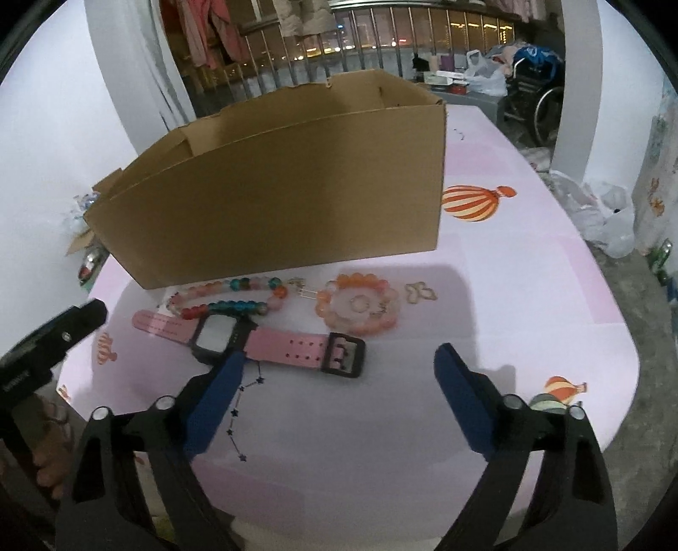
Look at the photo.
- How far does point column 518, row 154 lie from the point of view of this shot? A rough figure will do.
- 276 mm
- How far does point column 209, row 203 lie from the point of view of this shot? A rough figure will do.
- 153 mm
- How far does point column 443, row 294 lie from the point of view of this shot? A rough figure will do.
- 167 mm
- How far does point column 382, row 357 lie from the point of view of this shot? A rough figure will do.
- 150 mm
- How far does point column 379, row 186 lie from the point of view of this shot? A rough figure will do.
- 148 mm
